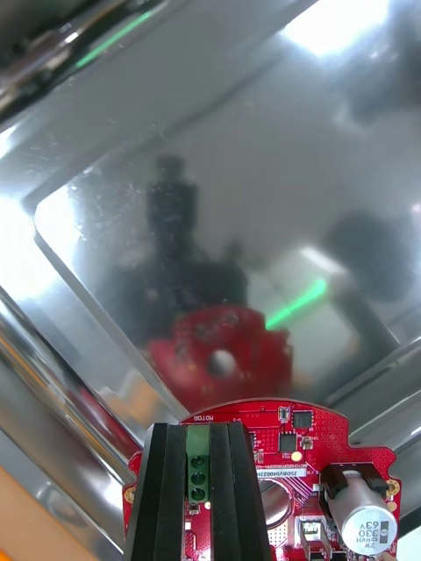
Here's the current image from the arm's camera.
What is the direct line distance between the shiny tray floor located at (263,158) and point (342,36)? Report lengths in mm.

Approximately 54 mm.

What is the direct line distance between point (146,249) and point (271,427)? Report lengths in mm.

Approximately 82 mm.

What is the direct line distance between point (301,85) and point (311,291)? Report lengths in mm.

Approximately 84 mm.

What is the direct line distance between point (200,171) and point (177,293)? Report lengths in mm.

Approximately 51 mm.

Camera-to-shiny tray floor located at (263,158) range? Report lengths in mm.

It's 138 mm away.

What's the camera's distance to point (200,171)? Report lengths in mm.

137 mm.

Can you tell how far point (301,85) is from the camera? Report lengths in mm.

About 133 mm.

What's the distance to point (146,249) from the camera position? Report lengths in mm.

Maybe 142 mm.

